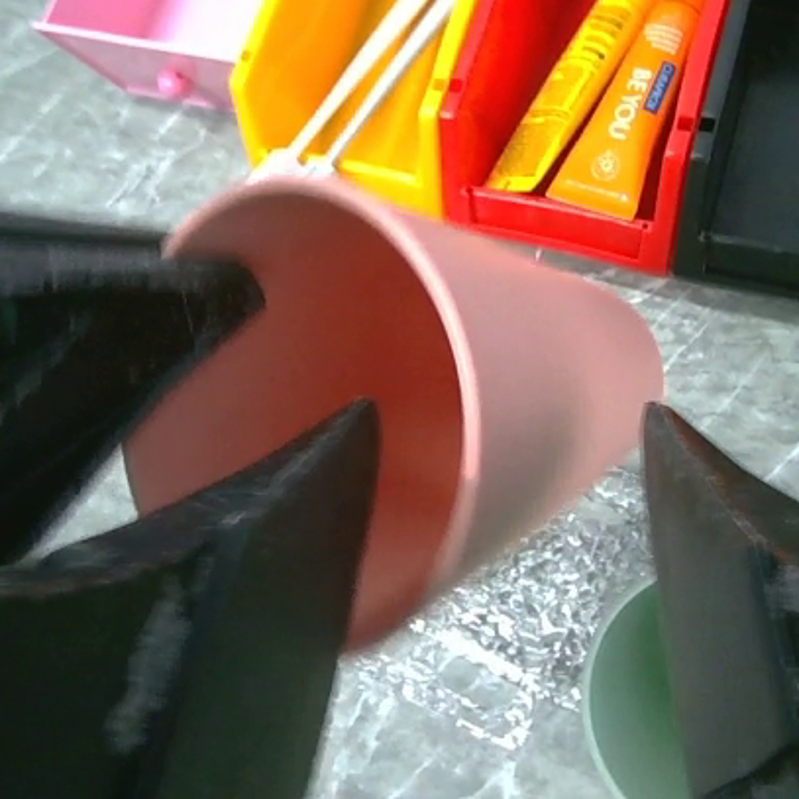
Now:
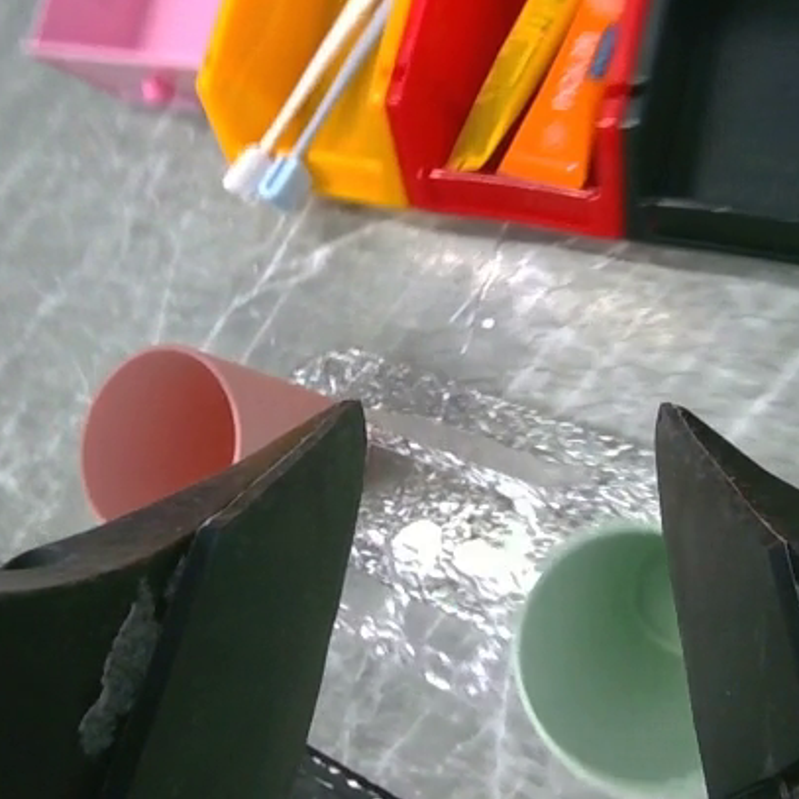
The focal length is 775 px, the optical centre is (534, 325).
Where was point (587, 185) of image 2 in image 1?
[638, 216]
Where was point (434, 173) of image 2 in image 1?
[478, 191]
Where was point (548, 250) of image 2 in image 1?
[585, 280]
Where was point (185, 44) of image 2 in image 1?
[205, 40]
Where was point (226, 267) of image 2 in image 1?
hidden
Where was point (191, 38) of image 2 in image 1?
[211, 35]
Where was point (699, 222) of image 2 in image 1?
[753, 262]
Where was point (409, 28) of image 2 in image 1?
[468, 42]
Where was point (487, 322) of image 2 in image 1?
hidden
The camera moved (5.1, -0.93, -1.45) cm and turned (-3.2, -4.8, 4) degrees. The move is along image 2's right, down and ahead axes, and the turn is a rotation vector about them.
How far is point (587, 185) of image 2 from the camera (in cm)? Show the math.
In image 1: (638, 216)
Lens distortion: small
Without the rotation = (638, 216) rotated by (3.2, 4.8, -4) degrees = (697, 160)
Disparity in x = 697 - 587 = 110 px
Pixels from centre = 697 - 534 = 163 px
Depth = (focal length · move right - pixels from centre · move ahead) / disparity = (775 · 5.1 - 163 · (-1.45)) / 110 = (3952.5 - (-236.35)) / 110 = 4188.85 / 110 = 38.1 cm
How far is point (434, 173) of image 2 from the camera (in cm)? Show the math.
In image 1: (478, 191)
Lens distortion: small
Without the rotation = (478, 191) rotated by (3.2, 4.8, -4) degrees = (532, 148)
Disparity in x = 532 - 434 = 98 px
Pixels from centre = 532 - 534 = -2 px
Depth = (focal length · move right - pixels from centre · move ahead) / disparity = (775 · 5.1 - (-2) · (-1.45)) / 98 = (3952.5 - 2.9) / 98 = 3949.6 / 98 = 40.3 cm
